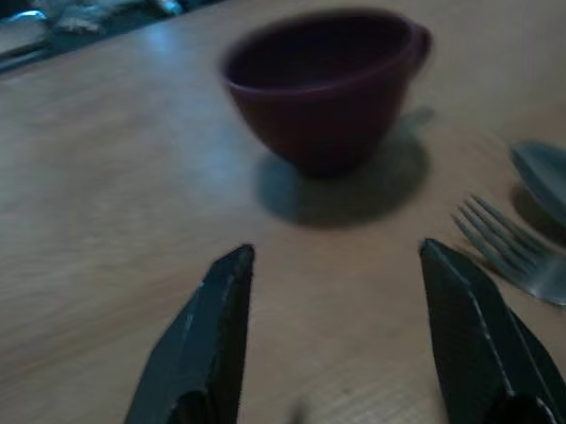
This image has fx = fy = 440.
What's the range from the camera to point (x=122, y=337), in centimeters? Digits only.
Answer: 16.7
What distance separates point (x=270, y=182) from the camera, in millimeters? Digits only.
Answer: 221
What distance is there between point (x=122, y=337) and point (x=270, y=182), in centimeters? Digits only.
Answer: 9.8
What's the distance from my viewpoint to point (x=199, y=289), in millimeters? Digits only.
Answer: 80
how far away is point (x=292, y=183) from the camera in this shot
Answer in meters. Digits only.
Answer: 0.216
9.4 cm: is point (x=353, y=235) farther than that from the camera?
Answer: yes
